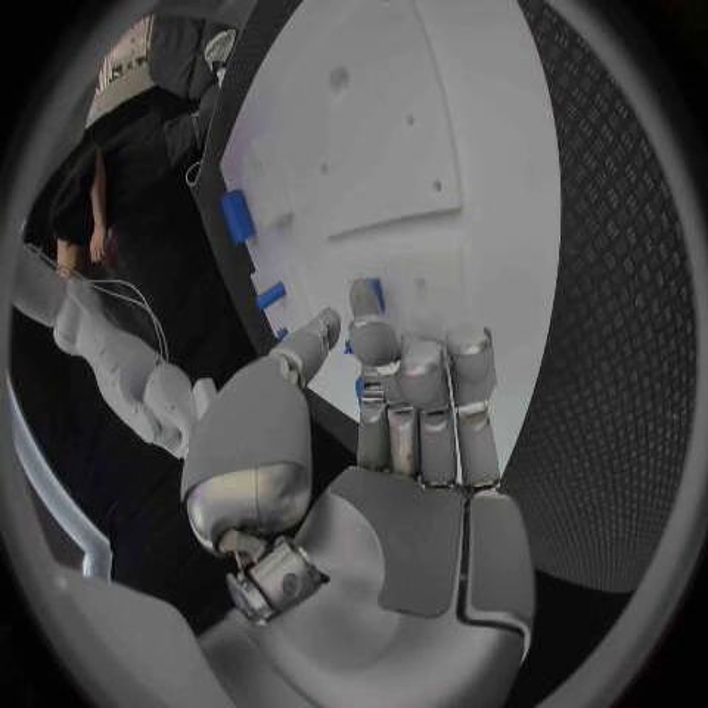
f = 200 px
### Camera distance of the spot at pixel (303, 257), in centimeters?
19.5 centimeters

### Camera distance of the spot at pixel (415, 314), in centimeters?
13.2 centimeters

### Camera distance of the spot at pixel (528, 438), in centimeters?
11.8 centimeters

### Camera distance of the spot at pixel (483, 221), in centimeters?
8.2 centimeters

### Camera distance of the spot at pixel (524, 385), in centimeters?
10.4 centimeters

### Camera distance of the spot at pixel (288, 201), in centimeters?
16.6 centimeters

